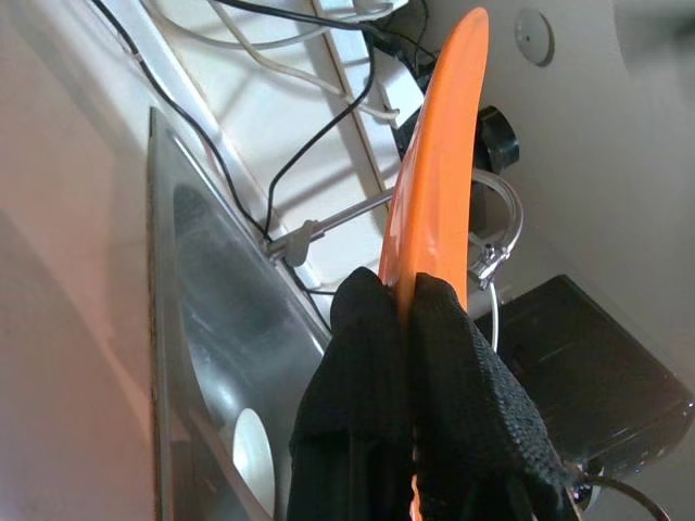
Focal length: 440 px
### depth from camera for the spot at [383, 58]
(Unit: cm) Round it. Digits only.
54

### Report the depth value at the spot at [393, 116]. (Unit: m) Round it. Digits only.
0.56

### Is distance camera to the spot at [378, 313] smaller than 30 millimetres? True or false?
false

